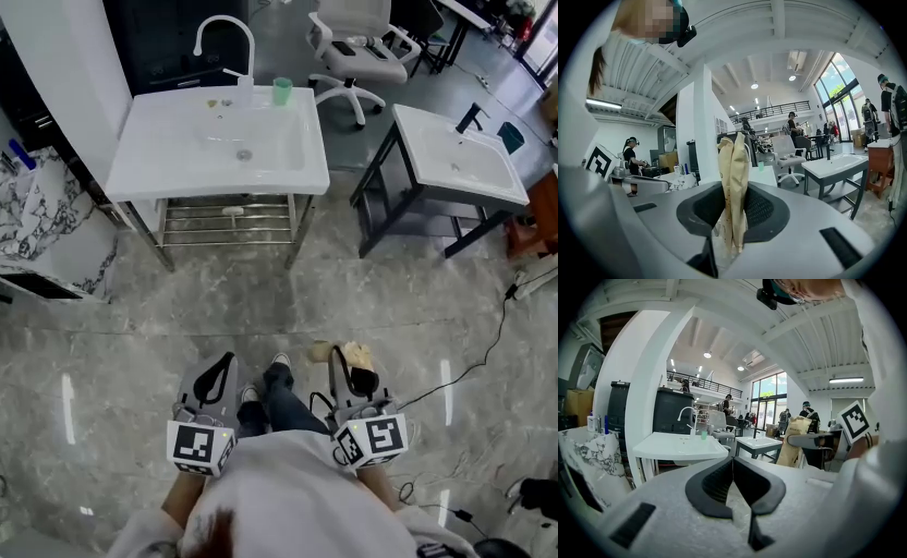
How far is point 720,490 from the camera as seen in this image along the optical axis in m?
0.074

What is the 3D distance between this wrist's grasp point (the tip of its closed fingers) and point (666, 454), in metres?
0.646

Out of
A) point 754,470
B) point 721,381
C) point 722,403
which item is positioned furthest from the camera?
point 721,381

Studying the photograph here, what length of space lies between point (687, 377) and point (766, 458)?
21.605ft

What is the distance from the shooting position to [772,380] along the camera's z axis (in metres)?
5.285

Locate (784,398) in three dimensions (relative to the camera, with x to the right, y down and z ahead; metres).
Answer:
(3.231, -1.214, 4.629)

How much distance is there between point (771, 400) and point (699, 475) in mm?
6130

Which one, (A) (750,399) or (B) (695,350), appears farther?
(A) (750,399)

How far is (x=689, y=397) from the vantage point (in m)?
1.029

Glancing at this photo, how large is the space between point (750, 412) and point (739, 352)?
173.43 inches

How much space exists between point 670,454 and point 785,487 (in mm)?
700

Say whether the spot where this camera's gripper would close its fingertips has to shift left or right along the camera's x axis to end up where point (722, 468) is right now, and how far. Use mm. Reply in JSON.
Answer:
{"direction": "left", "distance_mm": 19}

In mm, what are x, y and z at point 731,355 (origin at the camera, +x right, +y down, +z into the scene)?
(-67, -4363, 5012)

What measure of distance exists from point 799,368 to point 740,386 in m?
5.646

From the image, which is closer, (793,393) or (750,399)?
(793,393)

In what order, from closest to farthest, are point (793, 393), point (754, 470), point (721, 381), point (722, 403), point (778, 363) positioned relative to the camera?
point (754, 470) → point (778, 363) → point (722, 403) → point (793, 393) → point (721, 381)

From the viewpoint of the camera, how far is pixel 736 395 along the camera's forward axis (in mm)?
7109

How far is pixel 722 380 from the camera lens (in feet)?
20.675

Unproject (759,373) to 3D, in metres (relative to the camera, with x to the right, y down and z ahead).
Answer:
(2.013, -3.293, 5.600)

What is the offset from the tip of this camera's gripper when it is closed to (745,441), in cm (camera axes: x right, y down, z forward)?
(18.1, 29.7, 103.5)

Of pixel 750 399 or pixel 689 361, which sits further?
pixel 750 399

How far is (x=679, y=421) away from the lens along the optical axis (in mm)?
955

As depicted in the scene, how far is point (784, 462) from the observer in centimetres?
18.1

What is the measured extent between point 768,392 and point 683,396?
582.7 centimetres

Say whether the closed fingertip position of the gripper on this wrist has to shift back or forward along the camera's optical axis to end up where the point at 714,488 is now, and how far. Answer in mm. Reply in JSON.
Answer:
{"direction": "back", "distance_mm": 44}

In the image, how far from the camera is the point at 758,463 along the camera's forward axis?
0.275ft

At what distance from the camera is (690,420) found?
1067 millimetres
